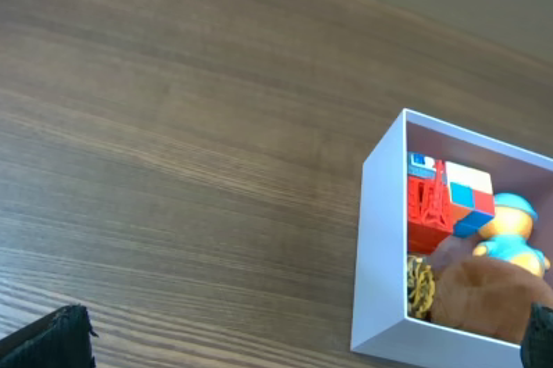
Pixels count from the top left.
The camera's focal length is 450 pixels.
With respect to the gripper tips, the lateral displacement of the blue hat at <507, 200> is 19.5 centimeters right.
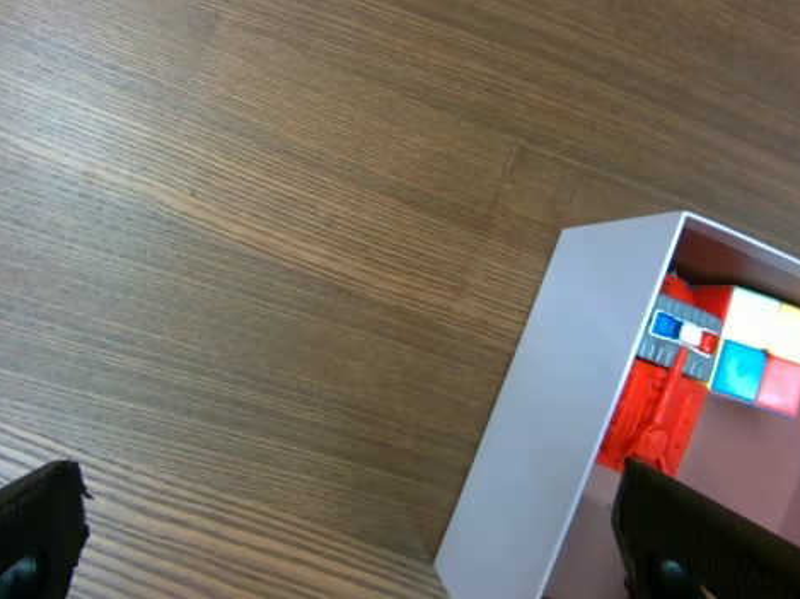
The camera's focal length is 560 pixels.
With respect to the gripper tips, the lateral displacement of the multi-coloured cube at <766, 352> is 19.0 centimeters right.
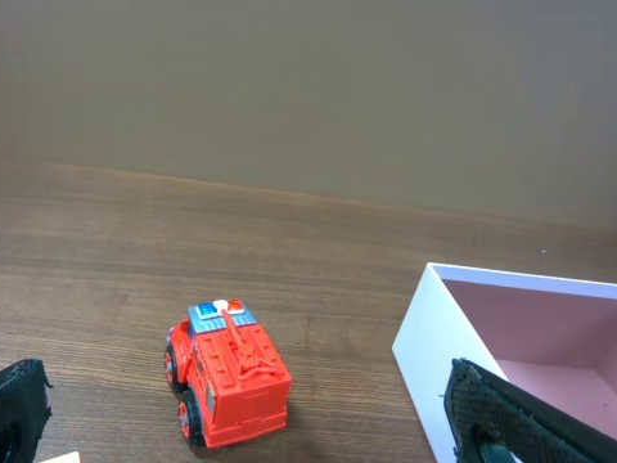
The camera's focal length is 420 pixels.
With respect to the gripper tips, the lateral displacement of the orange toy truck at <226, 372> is 1.2 centimeters left.
